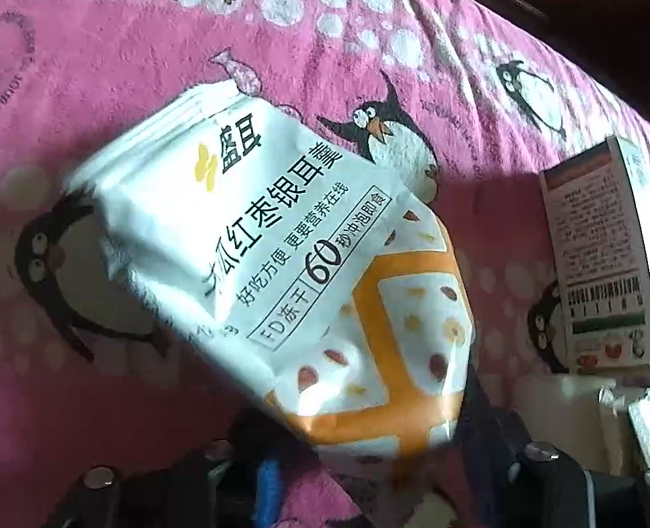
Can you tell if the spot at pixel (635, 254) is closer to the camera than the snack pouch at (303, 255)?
no
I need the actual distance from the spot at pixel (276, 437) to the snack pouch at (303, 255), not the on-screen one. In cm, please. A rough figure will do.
4 cm
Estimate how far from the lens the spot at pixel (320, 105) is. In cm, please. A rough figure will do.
15 cm
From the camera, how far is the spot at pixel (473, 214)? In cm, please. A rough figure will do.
16 cm
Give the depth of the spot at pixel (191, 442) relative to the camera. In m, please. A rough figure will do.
0.11 m
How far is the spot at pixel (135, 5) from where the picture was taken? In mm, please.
128 mm
